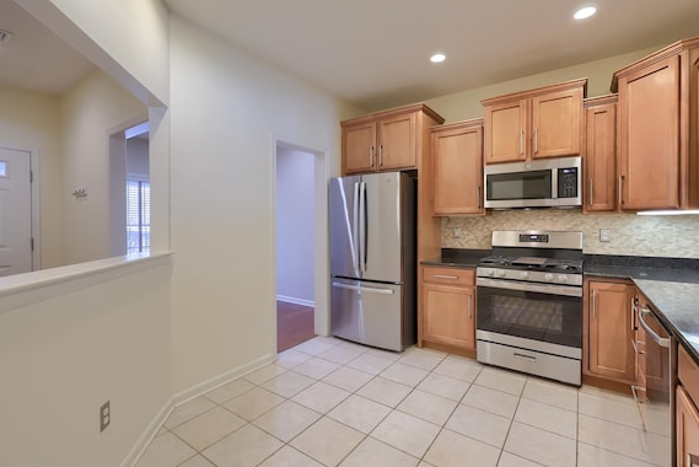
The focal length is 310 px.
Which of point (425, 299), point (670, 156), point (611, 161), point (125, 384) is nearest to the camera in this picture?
point (125, 384)

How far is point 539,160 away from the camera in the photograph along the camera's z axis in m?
2.76

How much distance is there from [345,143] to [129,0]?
2.37 metres

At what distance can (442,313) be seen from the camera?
3.14 metres

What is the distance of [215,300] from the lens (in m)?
2.47

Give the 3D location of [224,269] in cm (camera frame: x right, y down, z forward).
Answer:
(-102, 29, 253)

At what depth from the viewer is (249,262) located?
2.74m

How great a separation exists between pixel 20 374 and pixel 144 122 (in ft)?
7.49

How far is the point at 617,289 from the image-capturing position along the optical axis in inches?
91.1

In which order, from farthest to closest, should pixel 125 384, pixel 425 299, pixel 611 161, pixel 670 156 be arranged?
pixel 425 299 → pixel 611 161 → pixel 670 156 → pixel 125 384

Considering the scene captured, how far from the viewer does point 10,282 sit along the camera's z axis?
1076mm

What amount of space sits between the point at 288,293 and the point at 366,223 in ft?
8.53

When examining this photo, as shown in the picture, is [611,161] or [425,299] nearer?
[611,161]

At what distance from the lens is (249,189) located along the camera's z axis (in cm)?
272

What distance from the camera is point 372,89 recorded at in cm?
352

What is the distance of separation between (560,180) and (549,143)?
13.1 inches

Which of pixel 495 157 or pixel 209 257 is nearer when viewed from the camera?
pixel 209 257

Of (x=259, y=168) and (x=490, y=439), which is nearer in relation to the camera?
(x=490, y=439)

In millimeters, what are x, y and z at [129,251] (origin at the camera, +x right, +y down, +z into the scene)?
(-3607, 291, 5115)

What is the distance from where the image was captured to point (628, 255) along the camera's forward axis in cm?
271

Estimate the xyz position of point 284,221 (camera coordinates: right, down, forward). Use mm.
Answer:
(-1094, -196, 5250)

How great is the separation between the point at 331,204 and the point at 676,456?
9.85ft

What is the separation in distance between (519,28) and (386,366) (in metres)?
2.96
